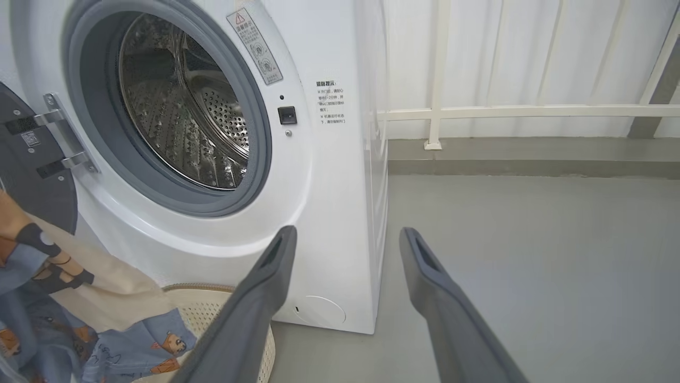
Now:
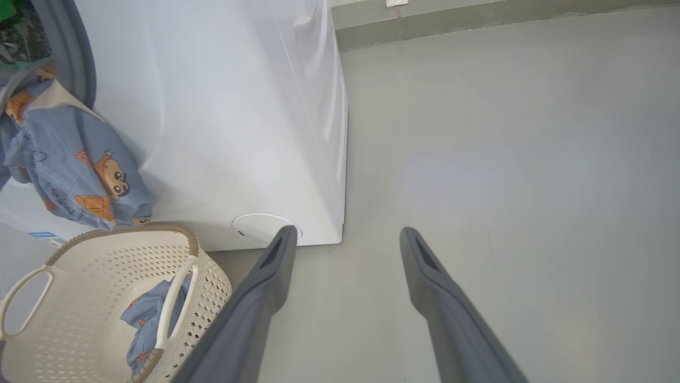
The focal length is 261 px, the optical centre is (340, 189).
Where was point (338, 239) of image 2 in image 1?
[371, 330]
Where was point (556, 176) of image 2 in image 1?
[558, 311]
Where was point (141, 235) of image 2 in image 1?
[222, 294]
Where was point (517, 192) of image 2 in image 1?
[524, 319]
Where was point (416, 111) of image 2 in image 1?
[442, 234]
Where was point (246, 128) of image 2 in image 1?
[339, 239]
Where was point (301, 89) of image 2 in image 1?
[374, 219]
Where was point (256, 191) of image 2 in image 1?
[326, 278]
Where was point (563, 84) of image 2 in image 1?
[566, 233]
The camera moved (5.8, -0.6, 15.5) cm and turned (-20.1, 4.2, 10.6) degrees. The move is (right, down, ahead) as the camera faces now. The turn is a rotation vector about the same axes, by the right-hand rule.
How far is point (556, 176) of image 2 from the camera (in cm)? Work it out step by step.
Match in image 1: (558, 311)
Lens distortion: too large to triangulate
Depth ~ 44.3 cm
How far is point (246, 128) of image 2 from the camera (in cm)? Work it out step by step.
Match in image 1: (339, 239)
Lens distortion: small
With the camera's turn undone = (339, 239) rotated by (20.1, -4.2, -10.6) degrees = (320, 148)
Shift in x = 320 - 246 = 74 px
Pixels from centre = 320 - 340 = -20 px
Depth = (focal length * move right - pixels from centre * move ahead) / shift = (261 * 5.8 - (-20) * 15.5) / 74 = (1513.8 - (-310)) / 74 = 1823.8 / 74 = 24.6 cm
